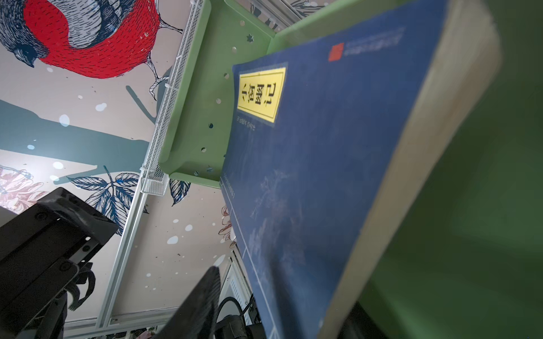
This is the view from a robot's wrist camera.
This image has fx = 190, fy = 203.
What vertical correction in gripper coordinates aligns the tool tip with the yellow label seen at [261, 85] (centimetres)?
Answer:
7.3 up
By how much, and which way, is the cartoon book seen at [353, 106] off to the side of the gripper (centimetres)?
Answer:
2.9 right
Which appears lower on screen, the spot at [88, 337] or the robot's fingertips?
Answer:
the spot at [88, 337]
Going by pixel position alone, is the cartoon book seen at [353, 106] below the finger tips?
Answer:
no
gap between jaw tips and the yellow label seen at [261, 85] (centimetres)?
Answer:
12.9
